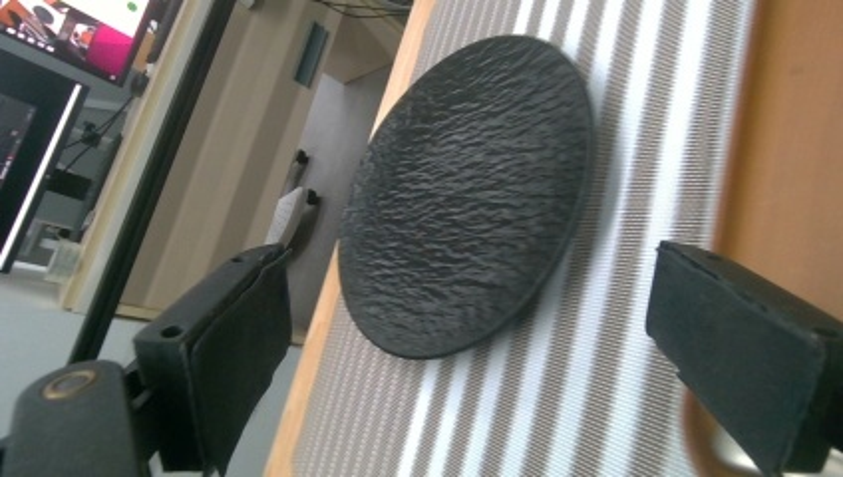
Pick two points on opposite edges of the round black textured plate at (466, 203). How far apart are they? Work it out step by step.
Real size ≈ 19.4 cm
Opposite edges: (399, 354), (534, 40)
Apparent size = √((534 - 399)² + (354 - 40)²) = 342 px
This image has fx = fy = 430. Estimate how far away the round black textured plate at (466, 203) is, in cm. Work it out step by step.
Distance = focal length · real size / apparent size = 430 · 19.4 / 342 = 24.4 cm
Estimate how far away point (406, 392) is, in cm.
26.4
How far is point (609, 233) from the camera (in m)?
0.200
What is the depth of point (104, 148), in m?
1.510
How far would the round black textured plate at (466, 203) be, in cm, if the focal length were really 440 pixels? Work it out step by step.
Distance = focal length · real size / apparent size = 440 · 19.4 / 342 = 25.0 cm
